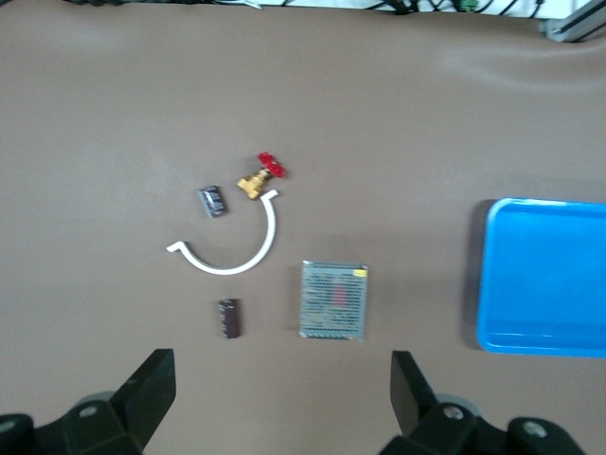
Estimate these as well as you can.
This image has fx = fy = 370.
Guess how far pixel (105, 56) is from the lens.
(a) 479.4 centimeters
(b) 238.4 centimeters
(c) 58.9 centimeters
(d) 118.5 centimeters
(c)

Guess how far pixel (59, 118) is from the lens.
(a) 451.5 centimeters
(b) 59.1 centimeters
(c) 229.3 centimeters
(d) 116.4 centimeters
(b)

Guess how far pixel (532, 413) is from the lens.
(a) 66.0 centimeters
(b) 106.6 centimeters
(a)

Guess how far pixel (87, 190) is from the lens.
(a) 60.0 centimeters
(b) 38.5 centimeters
(a)

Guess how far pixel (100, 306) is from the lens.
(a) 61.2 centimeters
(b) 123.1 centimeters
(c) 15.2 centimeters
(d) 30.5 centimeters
(a)

